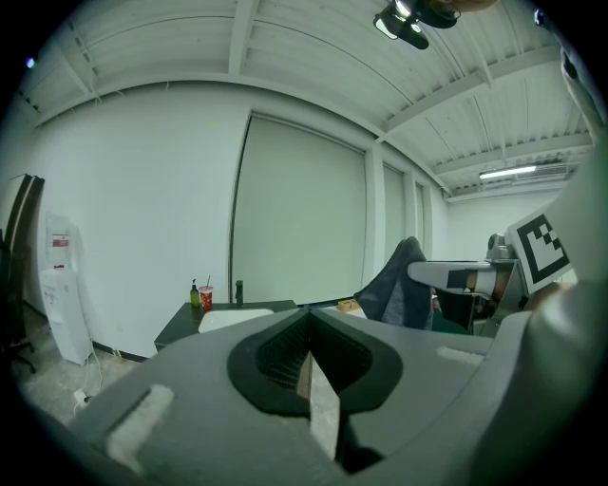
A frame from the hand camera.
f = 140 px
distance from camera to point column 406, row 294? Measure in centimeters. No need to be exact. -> 16
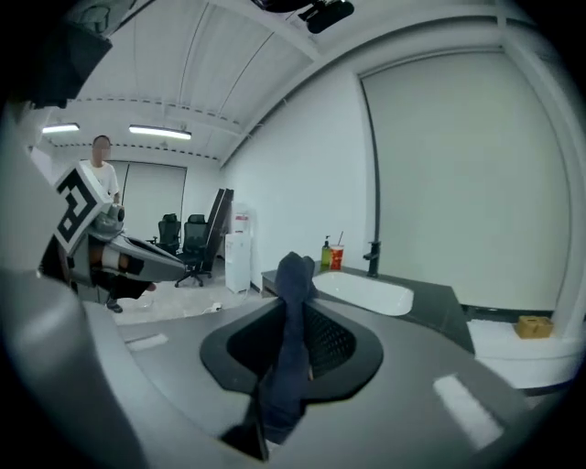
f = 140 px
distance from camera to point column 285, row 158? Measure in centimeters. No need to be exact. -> 140
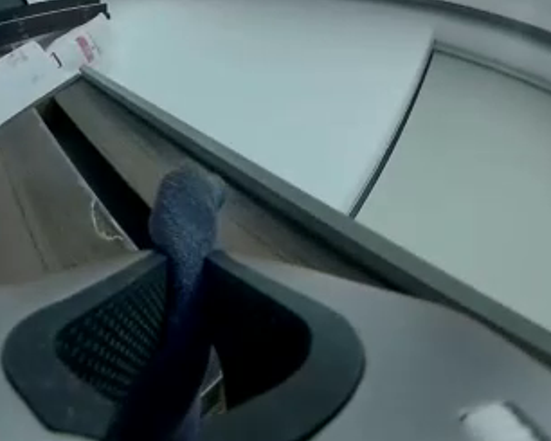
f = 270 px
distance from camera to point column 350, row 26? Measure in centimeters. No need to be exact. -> 127
